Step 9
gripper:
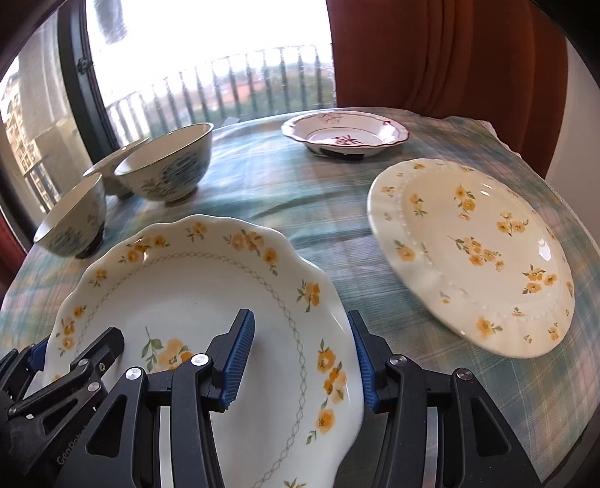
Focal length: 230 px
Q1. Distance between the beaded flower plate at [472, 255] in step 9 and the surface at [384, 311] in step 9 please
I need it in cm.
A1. Roughly 9.3 centimeters

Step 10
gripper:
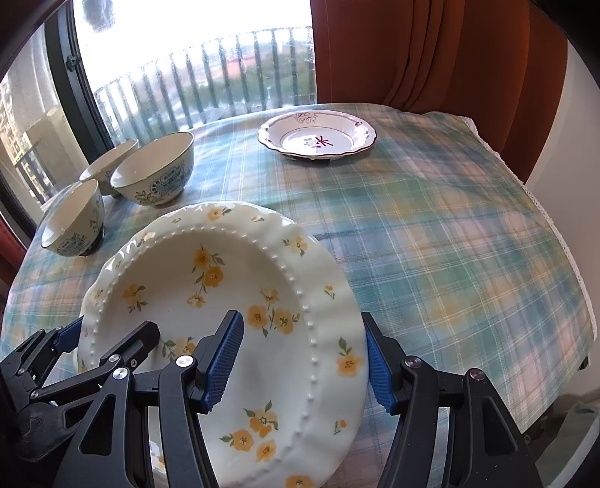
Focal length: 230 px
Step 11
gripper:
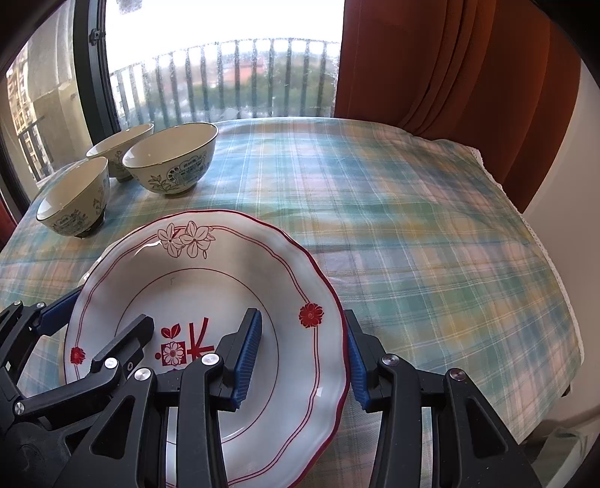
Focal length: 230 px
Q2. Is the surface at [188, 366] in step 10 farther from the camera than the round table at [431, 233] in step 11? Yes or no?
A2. No

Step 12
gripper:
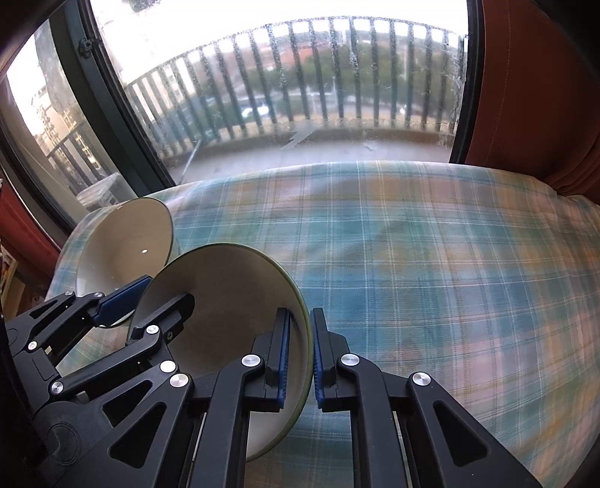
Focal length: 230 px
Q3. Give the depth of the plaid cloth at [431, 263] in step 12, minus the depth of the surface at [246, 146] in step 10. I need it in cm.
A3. -16.1 centimeters

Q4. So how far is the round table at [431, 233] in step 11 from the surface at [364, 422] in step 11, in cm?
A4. Roughly 21.9 centimeters

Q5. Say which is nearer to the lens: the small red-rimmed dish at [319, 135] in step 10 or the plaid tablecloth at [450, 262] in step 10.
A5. The plaid tablecloth

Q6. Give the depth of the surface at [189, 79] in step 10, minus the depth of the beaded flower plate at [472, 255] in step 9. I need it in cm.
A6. 115.9 centimeters

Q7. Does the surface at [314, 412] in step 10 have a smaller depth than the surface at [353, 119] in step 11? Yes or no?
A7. Yes

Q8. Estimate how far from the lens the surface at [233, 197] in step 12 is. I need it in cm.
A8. Roughly 26.1 centimeters

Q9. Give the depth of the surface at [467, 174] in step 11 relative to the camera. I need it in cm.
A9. Roughly 37.4 centimeters

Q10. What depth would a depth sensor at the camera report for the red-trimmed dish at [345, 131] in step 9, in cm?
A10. Roughly 31.9 centimeters

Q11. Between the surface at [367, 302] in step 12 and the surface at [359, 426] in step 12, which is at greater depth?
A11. The surface at [367, 302] in step 12

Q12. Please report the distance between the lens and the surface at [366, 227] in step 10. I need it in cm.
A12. Roughly 22.7 centimeters

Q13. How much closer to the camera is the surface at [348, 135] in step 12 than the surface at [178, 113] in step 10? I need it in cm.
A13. 114.1 centimeters

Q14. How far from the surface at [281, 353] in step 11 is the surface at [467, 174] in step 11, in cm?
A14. Roughly 50.8 centimeters

